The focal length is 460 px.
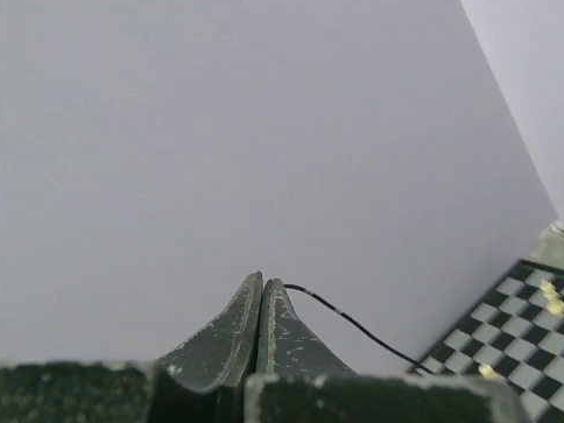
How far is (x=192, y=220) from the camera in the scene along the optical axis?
0.64m

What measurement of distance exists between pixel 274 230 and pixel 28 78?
37.0 centimetres

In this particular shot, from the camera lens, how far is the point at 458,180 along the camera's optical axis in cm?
81.3

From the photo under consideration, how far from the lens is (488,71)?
0.82 m

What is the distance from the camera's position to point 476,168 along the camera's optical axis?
0.83m

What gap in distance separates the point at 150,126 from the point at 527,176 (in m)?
0.70

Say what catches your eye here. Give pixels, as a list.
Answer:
- thin black wire (352,321)

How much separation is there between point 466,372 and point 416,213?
0.27m

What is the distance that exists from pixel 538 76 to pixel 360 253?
0.42 meters

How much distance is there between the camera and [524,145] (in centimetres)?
86.8

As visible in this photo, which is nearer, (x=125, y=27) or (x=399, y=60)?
(x=125, y=27)

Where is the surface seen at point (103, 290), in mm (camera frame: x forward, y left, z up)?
(599, 236, -105)

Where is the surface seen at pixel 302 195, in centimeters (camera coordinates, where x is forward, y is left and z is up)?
(69.8, -3.1, 2.4)

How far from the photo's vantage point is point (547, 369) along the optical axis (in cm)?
64.8

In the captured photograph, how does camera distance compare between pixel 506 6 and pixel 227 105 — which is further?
pixel 506 6

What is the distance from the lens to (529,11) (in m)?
0.70

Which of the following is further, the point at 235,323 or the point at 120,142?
the point at 120,142

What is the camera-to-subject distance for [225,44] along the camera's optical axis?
0.63 metres
